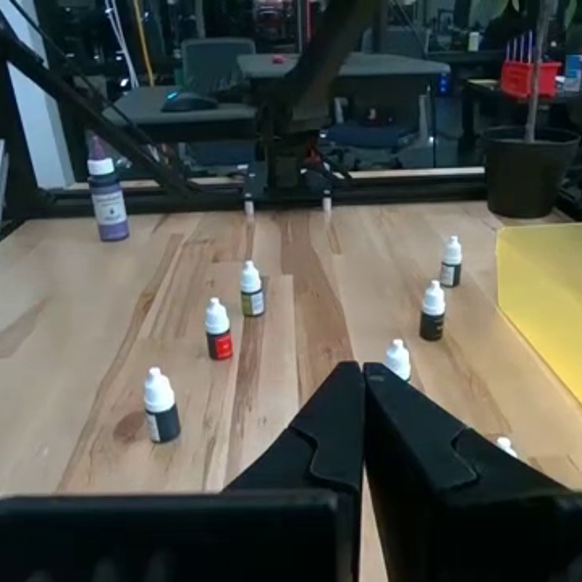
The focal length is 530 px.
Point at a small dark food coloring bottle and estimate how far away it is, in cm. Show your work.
Pixel: (219, 328)
Endpoints: (214, 298), (222, 358)
Apparent size = sqrt((222 - 214)^2 + (358 - 298)^2) = 61 px
Physical size: about 4.8 cm
Distance from the camera = focal length * physical size / apparent size = 530 * 4.8 / 61 = 41.7 cm
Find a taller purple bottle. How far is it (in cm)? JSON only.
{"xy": [104, 185], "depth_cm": 61.3}
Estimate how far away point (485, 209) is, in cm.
70.1
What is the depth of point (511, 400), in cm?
35.2
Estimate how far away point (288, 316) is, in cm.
46.2
